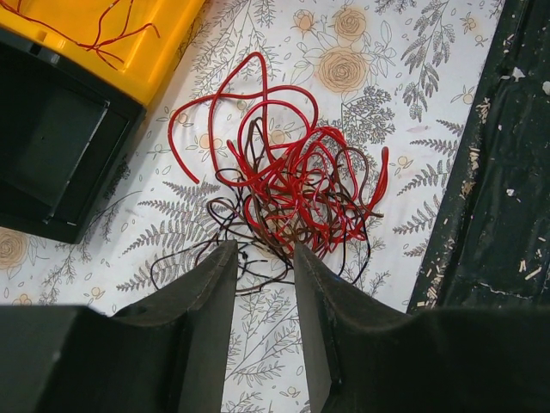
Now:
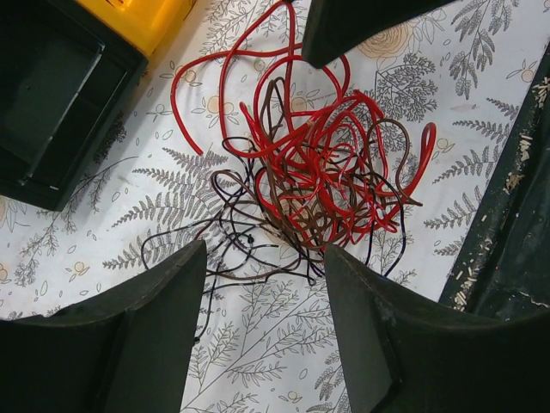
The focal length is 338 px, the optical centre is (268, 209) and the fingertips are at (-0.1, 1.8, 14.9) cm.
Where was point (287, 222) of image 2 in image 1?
[272, 239]
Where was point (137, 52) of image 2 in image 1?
[137, 103]
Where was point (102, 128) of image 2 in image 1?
[111, 170]
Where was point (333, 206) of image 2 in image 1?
[312, 222]
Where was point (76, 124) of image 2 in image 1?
[89, 168]
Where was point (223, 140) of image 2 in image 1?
[216, 172]
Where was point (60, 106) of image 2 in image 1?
[75, 154]
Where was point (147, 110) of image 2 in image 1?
[147, 150]
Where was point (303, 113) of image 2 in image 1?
[281, 145]
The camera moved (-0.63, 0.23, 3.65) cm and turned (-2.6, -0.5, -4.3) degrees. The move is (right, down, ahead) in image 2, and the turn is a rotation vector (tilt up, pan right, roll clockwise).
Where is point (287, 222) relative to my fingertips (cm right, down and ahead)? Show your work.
In image 1: (272, 239)
Lens distortion: small, but there's too little parallax to triangulate reliably
Depth ≈ 22.1 cm
Right of the camera = (x − centre x) × depth ÷ focal length = (287 − 268) × 22.1 ÷ 338 = 1.2 cm
Down from the camera = (y − centre y) × depth ÷ focal length = (222 − 209) × 22.1 ÷ 338 = 0.9 cm
Offset = (right, down, depth) − fingertips = (1.2, 0.9, 22.1) − (-0.1, 1.8, 14.9) = (1.3, -0.9, 7.2) cm
Would closing now pinch that exact spot? no
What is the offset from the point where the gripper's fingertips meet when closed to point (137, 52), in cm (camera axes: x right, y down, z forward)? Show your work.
In image 1: (137, 103)
Lens distortion: small
Corrected for the turn = (137, 103) rotated by (2.6, 0.5, 4.3) degrees = (147, 77)
Parallax in y = 77 − 52 = 25 px
Pixels from centre = 77 − 209 = -132 px
Depth = (focal length × move down − pixels from centre × move ahead) ÷ parallax = (338 × 0.23 − (-132) × 3.65) ÷ 25 = (77.74 − (-481.8)) ÷ 25 = 559.54 ÷ 25 = 22.4 cm
Right of the camera = (x − centre x) × depth ÷ focal length = (137 − 268) × 22.4 ÷ 338 = -8.7 cm
Down from the camera = (y − centre y) × depth ÷ focal length = (52 − 209) × 22.4 ÷ 338 = -10.4 cm
Offset = (right, down, depth) − fingertips = (-8.7, -10.4, 22.4) − (-0.1, 1.8, 14.9) = (-8.6, -12.2, 7.5) cm
Would closing now pinch that exact spot? no
